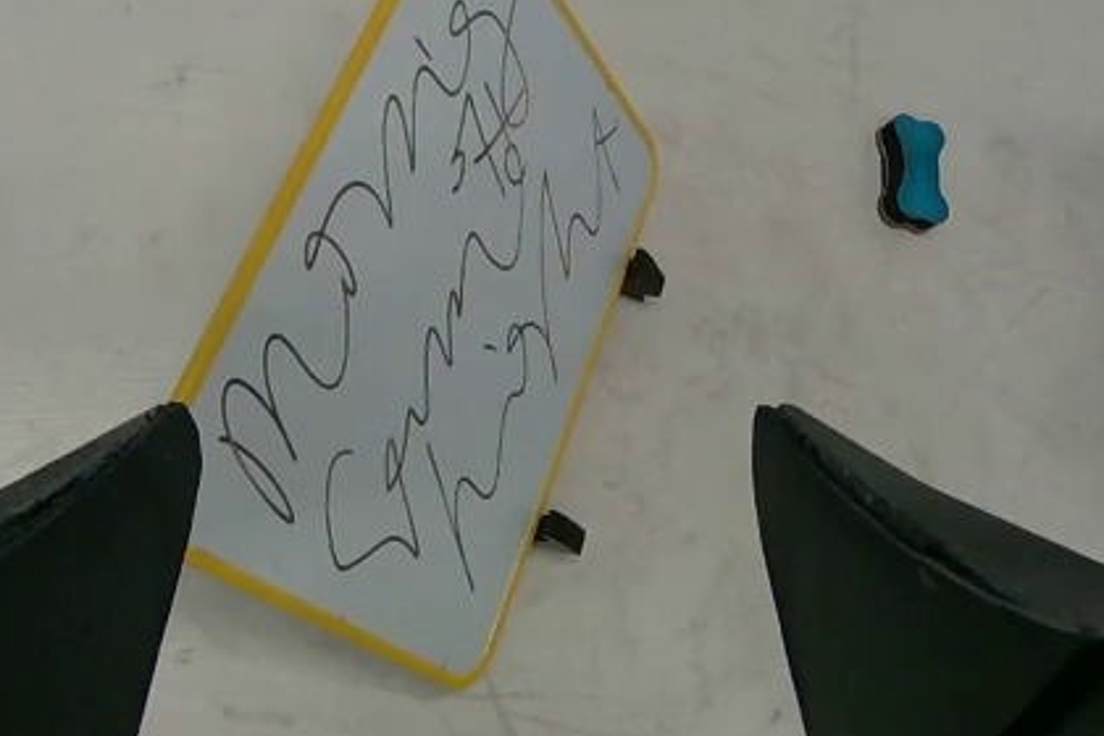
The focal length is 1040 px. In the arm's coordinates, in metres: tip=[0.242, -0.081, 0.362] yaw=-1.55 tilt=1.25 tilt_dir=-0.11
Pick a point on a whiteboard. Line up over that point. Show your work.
Whiteboard: at (471, 429)
Where the gripper would land: (268, 562)
Error right in the image ≈ 0.086 m
Error up in the image ≈ 0.063 m
Image right, in the arm's axes = (cos(yaw), sin(yaw)) = (cos(-1.55), sin(-1.55)) = (0.021, -1.000)
Image up, in the arm's axes = (-sin(yaw), cos(yaw)) = (1.000, 0.021)
Move = error right × image right + error up × image up = 0.086 × (0.021, -1.000) + 0.063 × (1.000, 0.021) = (0.065, -0.085) m
Target = tip + move = (0.242, -0.081) + (0.065, -0.085) = (0.307, -0.166) m
Length of the move = √(0.065² + (-0.085)²) = 0.107 m
Lined up to begin with (within 0.02 m)? 0.107 ≥ 0.02, so no
